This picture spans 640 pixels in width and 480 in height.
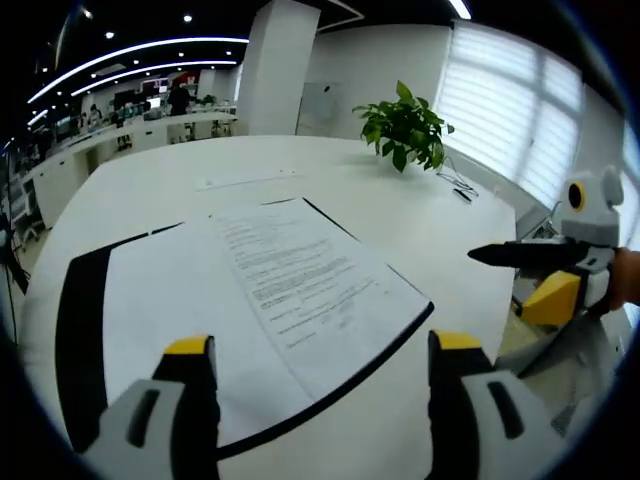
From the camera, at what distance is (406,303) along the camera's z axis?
9.03 inches

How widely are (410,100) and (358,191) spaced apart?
507mm

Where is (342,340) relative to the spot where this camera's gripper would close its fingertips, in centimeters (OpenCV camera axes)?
(1.6, 3.6, 6.5)

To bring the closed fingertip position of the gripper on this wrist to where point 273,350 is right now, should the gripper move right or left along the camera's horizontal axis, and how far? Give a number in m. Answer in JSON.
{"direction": "left", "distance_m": 0.046}

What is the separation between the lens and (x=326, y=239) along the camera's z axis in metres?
0.307

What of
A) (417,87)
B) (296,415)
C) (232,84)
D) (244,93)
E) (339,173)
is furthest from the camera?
(232,84)

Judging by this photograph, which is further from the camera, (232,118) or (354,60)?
(354,60)

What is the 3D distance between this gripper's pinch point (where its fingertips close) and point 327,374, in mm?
66

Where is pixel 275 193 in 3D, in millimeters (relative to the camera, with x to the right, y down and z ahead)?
(-98, -96, 427)

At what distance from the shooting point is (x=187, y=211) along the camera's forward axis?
31.8 cm

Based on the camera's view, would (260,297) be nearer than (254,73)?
Yes

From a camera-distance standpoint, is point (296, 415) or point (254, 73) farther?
point (254, 73)

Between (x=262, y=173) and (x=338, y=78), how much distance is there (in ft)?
10.604

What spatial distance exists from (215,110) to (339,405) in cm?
531.2

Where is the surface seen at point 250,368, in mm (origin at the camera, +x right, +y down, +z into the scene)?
(-59, 107, 144)

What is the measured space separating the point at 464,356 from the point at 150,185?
0.602 meters

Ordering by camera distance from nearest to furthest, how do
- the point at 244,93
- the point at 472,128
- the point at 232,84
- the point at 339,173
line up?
the point at 339,173 < the point at 472,128 < the point at 244,93 < the point at 232,84

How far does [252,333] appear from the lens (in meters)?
0.171

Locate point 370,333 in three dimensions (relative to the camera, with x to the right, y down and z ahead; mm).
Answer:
(48, 93, 190)

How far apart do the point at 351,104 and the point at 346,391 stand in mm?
3307

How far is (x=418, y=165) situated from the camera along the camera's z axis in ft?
3.606

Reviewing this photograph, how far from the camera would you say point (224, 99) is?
4.998 m

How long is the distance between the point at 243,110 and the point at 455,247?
290.9cm

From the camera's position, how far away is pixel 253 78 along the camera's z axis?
1.956 metres

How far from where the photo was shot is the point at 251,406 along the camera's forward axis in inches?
4.60

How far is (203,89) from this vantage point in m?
4.362

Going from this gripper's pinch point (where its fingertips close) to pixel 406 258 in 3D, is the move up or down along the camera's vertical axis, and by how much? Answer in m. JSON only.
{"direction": "up", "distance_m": 0.027}
